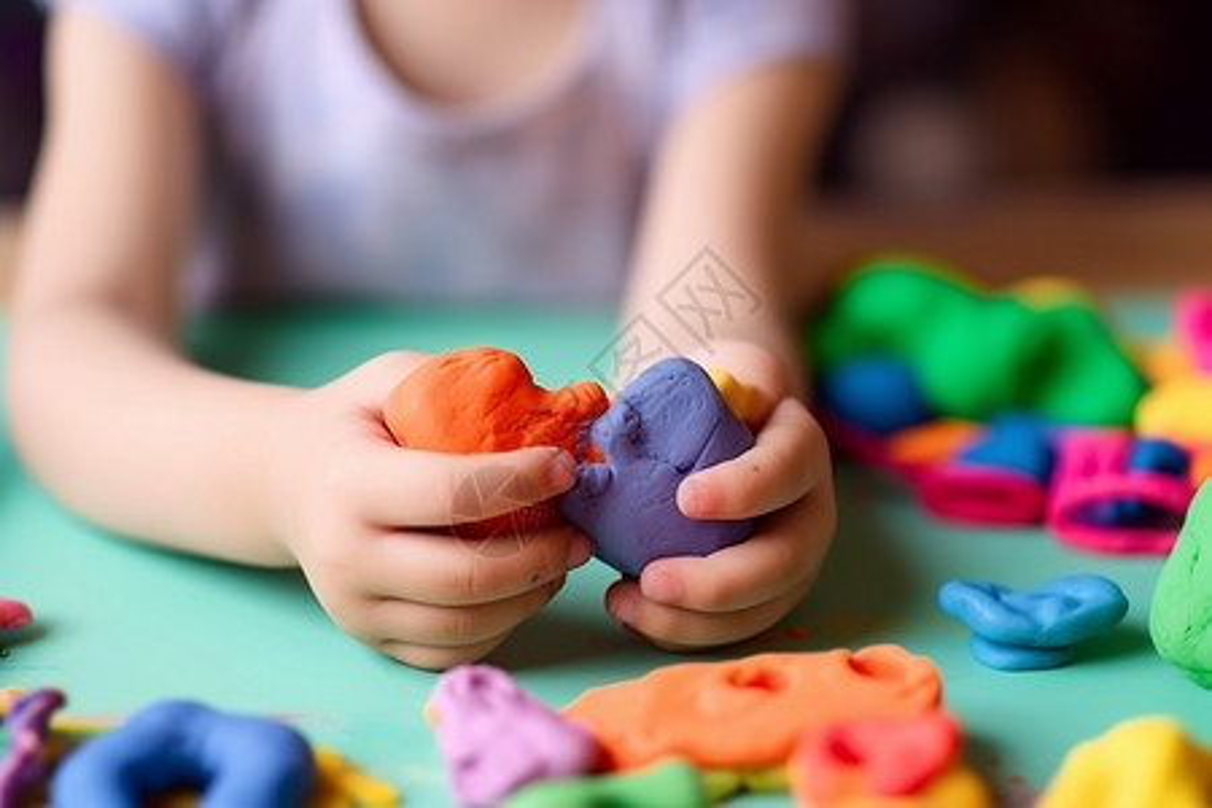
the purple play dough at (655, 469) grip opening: 2.1 in
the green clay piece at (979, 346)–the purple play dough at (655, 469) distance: 7.6 in
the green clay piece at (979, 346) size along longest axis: 4.1 in
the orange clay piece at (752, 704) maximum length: 3.5 in
